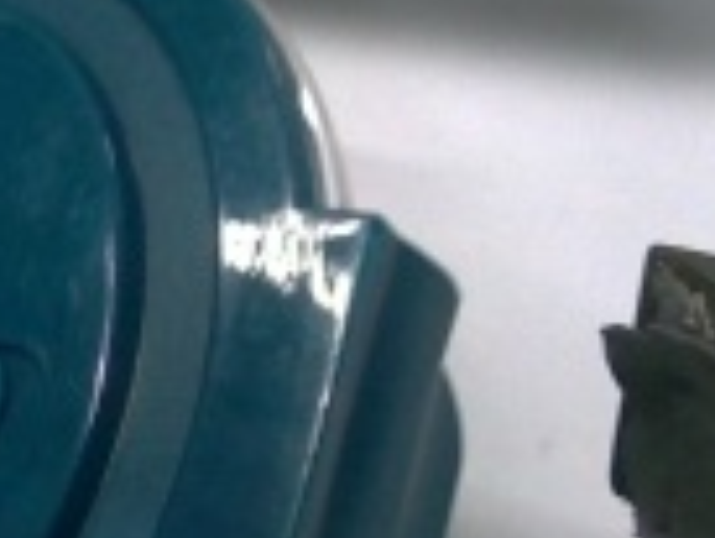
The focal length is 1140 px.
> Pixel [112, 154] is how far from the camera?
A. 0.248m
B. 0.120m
B
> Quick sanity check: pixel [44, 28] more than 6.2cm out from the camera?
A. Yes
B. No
A
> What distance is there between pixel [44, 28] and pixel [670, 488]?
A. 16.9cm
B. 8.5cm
B
